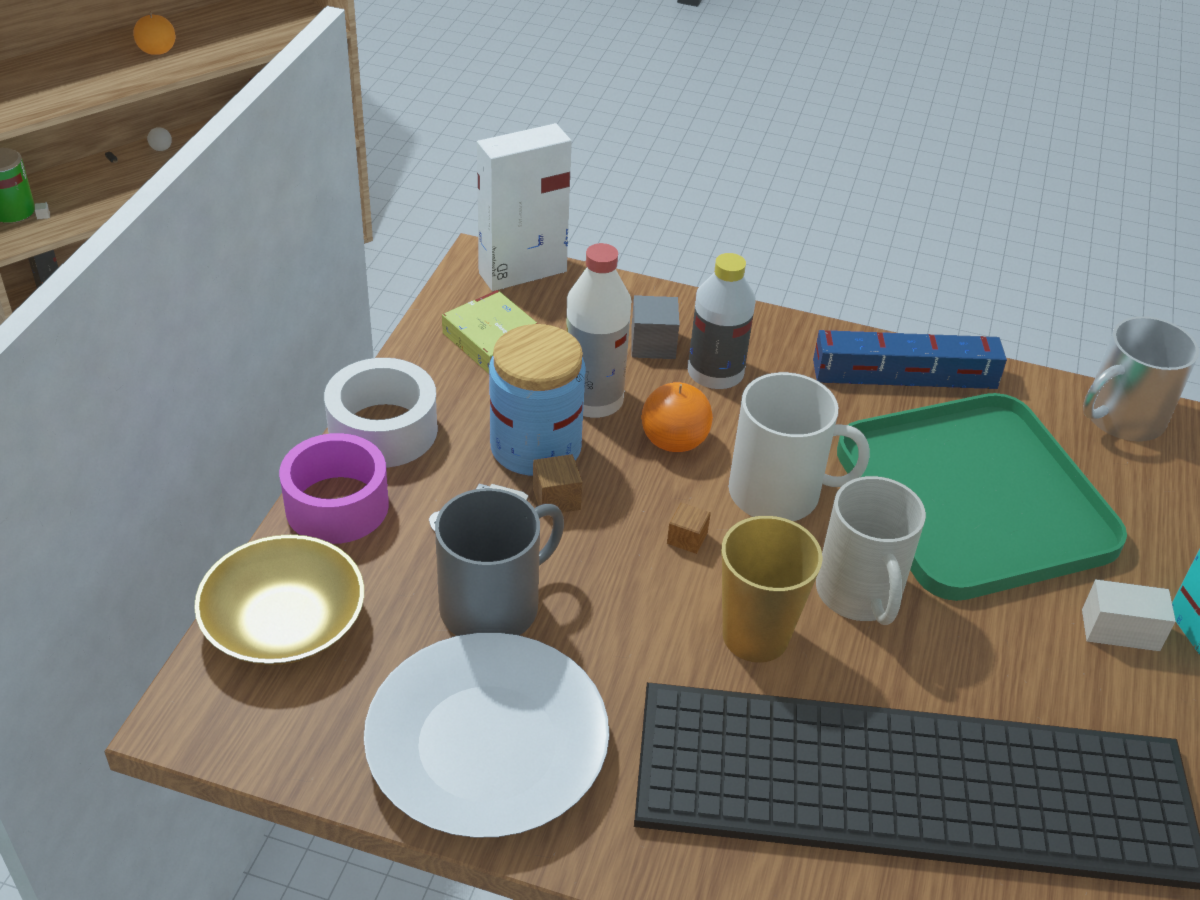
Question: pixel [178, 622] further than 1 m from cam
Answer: yes

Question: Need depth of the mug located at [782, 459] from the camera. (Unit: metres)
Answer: 1.26 m

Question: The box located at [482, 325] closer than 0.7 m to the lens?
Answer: no

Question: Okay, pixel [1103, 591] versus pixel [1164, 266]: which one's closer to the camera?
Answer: pixel [1103, 591]

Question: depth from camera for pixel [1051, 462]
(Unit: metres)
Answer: 1.39 m

